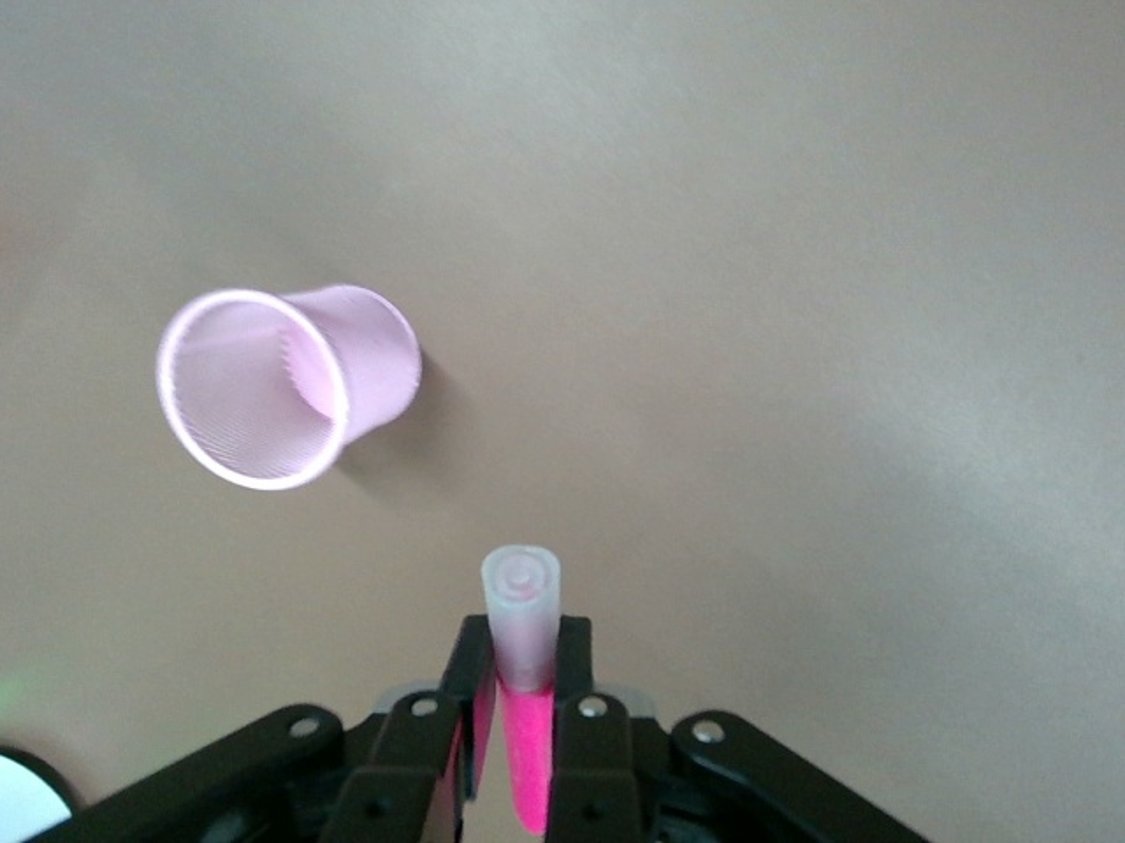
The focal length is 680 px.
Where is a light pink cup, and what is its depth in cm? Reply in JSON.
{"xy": [271, 381], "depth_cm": 37.8}
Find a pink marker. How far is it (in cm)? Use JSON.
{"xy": [517, 571], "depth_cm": 15.2}
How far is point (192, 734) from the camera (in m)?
0.488
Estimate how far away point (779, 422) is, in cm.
36.3
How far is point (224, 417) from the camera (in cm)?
33.6
